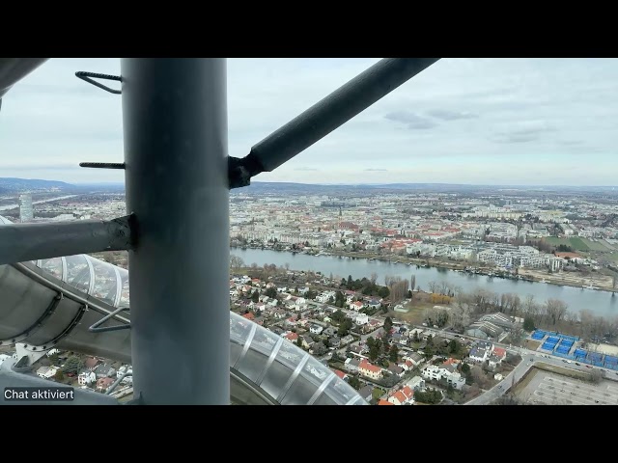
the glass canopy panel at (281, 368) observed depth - 195.7 inches
